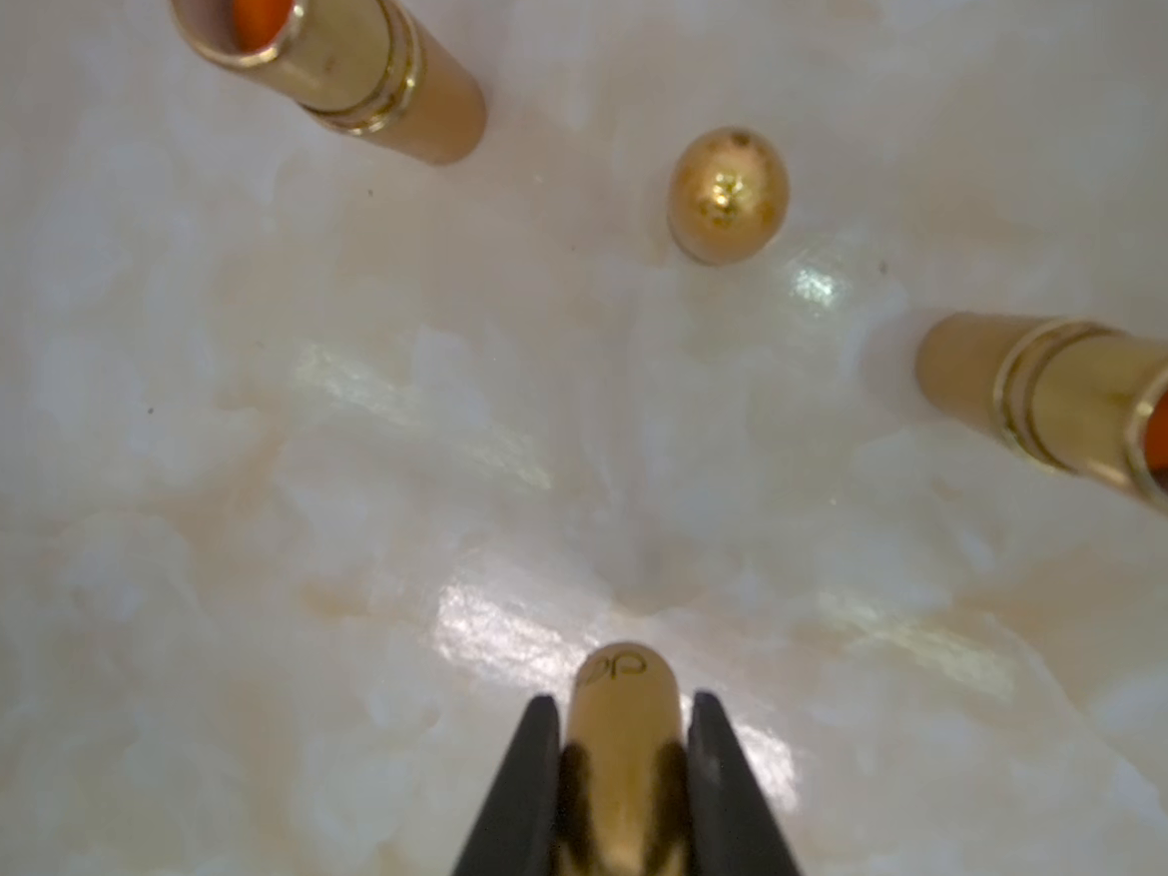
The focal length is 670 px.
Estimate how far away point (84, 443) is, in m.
0.141
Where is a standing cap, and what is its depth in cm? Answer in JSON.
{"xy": [727, 194], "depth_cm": 8.9}
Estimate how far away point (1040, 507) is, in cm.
12.4
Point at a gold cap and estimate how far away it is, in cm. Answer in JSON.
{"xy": [623, 823], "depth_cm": 7.6}
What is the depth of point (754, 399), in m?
0.127
